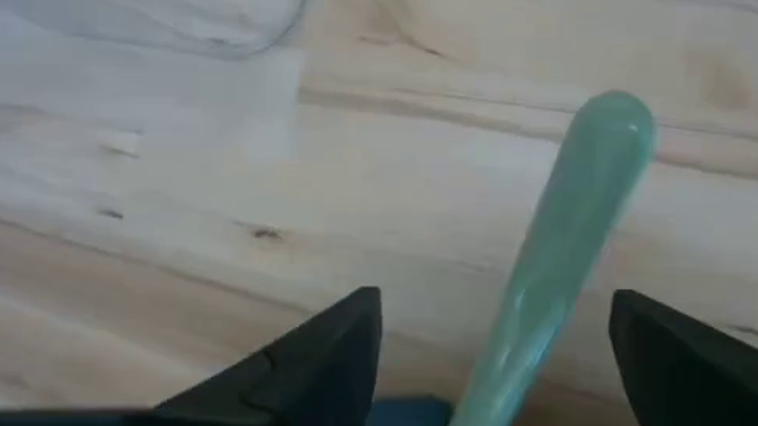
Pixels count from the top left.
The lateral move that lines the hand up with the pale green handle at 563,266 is 1.5 centimetres right.
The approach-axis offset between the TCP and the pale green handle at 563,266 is 0.7 centimetres.
